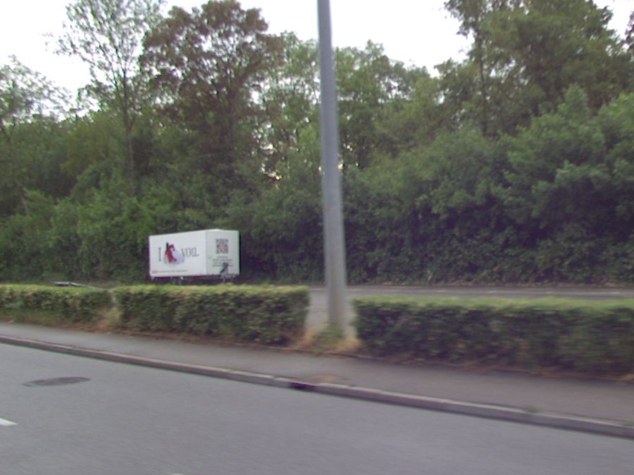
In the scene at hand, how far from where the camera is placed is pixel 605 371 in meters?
8.03

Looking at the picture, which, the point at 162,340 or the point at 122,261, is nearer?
the point at 162,340

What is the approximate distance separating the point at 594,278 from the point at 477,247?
521cm

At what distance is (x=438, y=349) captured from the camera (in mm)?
9618

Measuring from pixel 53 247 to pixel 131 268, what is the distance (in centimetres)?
847

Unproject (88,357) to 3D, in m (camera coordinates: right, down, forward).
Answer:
(-4.01, 2.07, 13.63)

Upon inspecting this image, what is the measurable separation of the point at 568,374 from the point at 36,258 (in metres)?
56.7

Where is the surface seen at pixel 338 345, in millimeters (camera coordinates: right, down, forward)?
(345, 1605, 11314)

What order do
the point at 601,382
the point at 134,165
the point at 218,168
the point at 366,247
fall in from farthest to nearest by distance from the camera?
the point at 134,165
the point at 218,168
the point at 366,247
the point at 601,382

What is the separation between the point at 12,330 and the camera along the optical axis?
18861 mm

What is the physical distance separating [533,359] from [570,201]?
1885 centimetres

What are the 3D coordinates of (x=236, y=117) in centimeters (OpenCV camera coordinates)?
(-484, -715, 4689)

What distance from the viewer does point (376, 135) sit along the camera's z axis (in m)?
45.1

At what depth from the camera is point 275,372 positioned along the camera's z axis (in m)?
10.0

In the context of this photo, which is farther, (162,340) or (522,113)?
(522,113)

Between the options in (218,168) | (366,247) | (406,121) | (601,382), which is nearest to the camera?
(601,382)

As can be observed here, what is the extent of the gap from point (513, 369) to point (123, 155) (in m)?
45.7

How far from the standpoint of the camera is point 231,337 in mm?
13144

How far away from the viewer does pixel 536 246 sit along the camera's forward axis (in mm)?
28429

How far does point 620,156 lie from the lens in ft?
79.8

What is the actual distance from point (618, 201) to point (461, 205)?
232 inches

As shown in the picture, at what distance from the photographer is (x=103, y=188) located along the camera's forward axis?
52946mm

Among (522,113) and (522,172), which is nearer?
(522,172)
